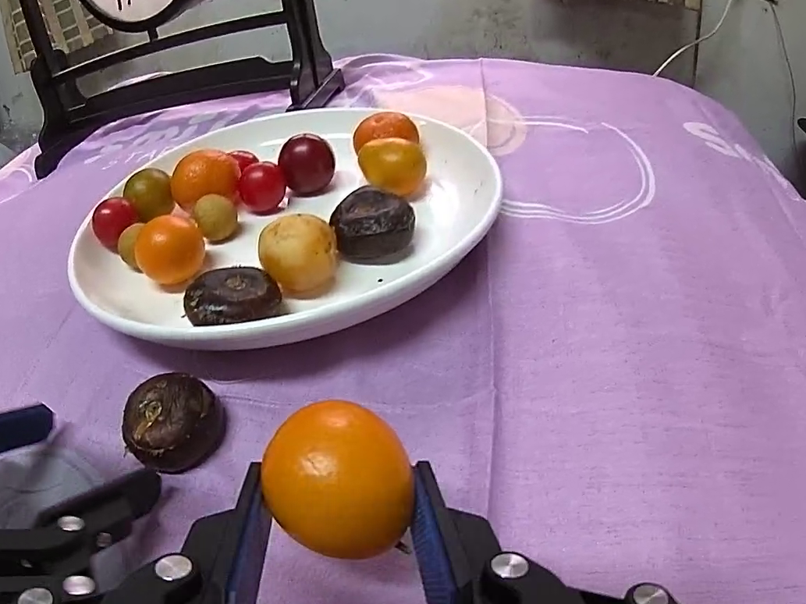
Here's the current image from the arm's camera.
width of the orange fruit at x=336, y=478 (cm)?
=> My estimate is 3.5 cm.
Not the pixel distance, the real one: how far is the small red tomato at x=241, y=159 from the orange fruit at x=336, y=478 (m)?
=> It's about 0.270 m.
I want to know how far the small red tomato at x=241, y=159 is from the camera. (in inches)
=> It's about 12.0 in away.
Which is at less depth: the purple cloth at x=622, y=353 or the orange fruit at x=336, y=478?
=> The orange fruit.
